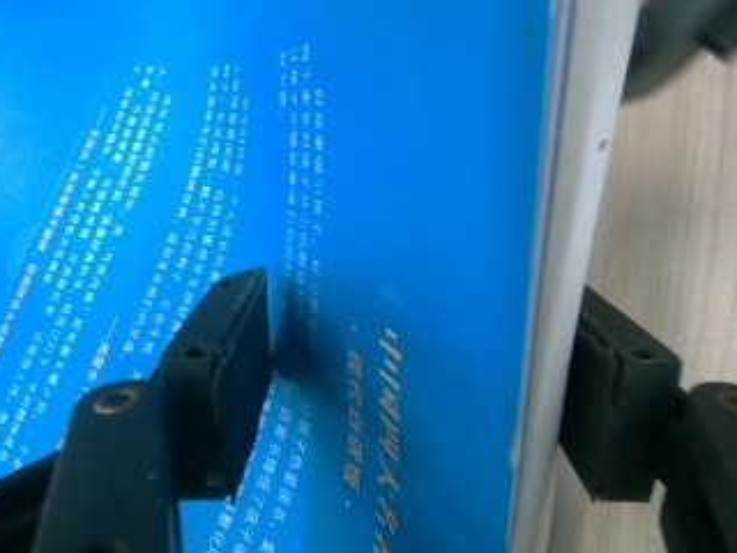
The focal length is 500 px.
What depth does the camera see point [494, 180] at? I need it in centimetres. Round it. 7 cm
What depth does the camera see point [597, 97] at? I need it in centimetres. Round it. 7 cm
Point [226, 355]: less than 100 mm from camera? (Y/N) Y
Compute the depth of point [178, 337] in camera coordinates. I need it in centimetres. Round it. 7 cm
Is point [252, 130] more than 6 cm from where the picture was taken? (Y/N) Y
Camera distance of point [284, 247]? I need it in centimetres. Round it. 10 cm
